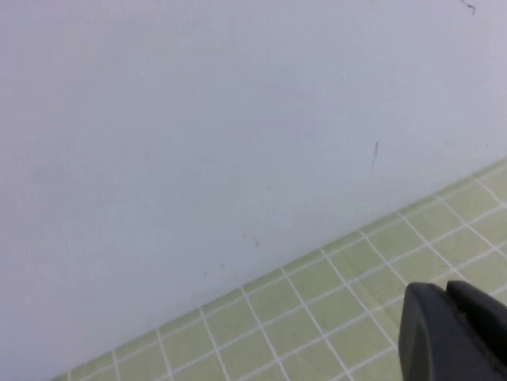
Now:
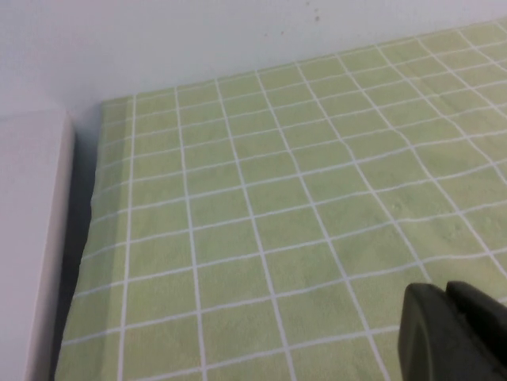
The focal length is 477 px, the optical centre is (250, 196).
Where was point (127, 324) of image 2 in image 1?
out of view
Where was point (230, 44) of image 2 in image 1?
[163, 304]
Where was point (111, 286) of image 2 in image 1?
out of view
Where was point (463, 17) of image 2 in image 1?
[389, 209]
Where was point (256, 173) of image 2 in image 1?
out of view
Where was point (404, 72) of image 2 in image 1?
[350, 304]
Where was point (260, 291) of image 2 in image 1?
out of view
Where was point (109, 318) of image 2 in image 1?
out of view
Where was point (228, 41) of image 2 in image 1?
[160, 303]
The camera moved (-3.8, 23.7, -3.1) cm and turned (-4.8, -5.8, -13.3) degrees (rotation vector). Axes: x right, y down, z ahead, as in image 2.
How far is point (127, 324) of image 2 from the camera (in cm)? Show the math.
Same point in image 1: out of view, so can't triangulate
Depth ≈ 32.4 cm
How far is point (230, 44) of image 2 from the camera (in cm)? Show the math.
Same point in image 1: (163, 304)
Lens distortion: small
With the camera's turn undone = (163, 304) rotated by (4.8, 5.8, 13.3) degrees = (195, 245)
Shift in y = 245 - 44 = 201 px
Pixels from centre = 245 - 196 = 49 px
Depth = (focal length × move down - pixels from centre × move ahead) / shift = (477 × 23.7 - 49 × (-3.1)) / 201 = (11304.9 - (-151.9)) / 201 = 11456.8 / 201 = 57.0 cm
